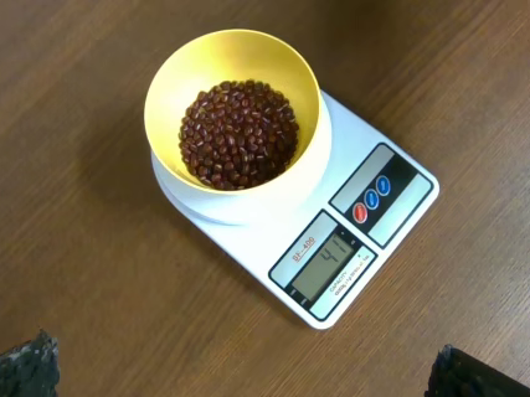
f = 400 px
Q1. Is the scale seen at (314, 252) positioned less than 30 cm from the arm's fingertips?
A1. yes

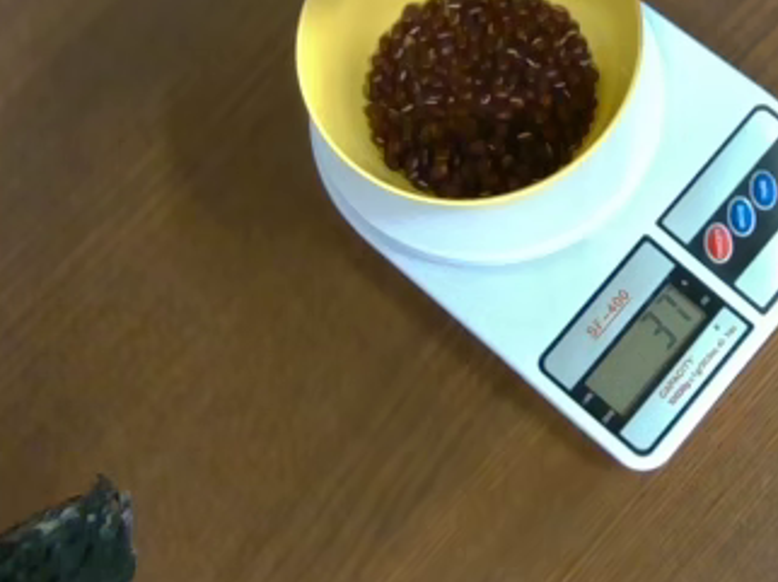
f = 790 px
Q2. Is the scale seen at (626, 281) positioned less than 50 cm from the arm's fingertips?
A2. yes

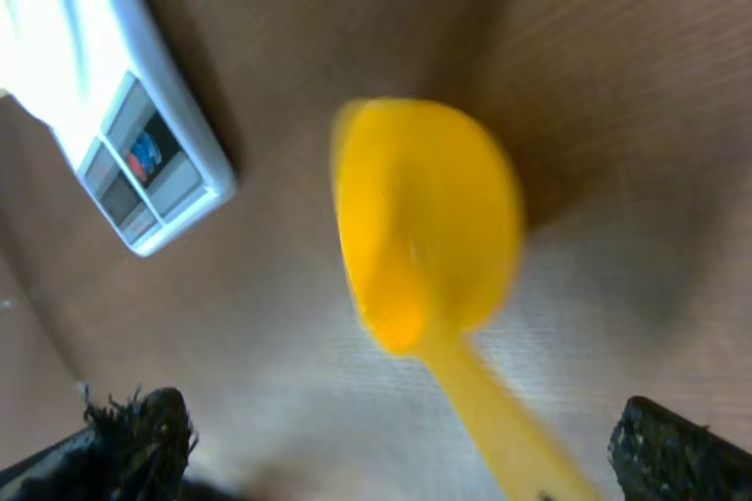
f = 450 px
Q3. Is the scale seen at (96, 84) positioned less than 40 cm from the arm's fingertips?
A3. yes

